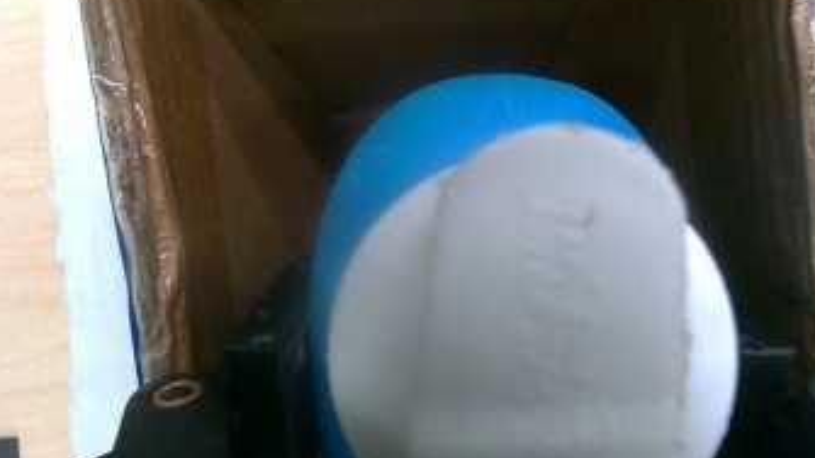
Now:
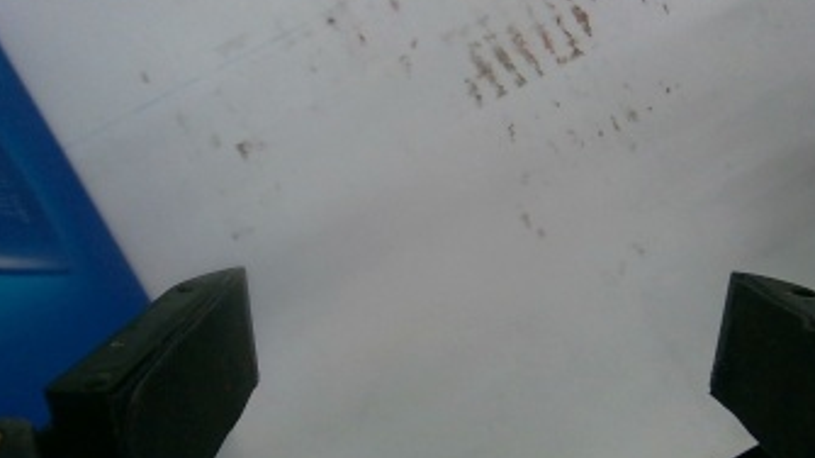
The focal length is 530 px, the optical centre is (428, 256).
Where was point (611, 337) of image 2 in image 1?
out of view
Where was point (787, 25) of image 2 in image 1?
out of view
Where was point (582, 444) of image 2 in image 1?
out of view
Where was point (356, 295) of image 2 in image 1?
hidden
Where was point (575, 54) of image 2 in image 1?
out of view
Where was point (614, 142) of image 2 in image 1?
out of view
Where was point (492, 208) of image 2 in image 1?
out of view
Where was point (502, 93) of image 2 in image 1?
out of view
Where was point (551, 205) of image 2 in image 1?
out of view
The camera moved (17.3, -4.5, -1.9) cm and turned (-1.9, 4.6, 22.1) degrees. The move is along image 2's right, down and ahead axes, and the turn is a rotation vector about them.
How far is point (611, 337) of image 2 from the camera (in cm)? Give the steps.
Match in image 1: out of view, so can't triangulate
Depth by eye ≈ 27.3 cm
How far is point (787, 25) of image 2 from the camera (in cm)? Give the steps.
Match in image 1: out of view, so can't triangulate
Depth by eye ≈ 27.0 cm
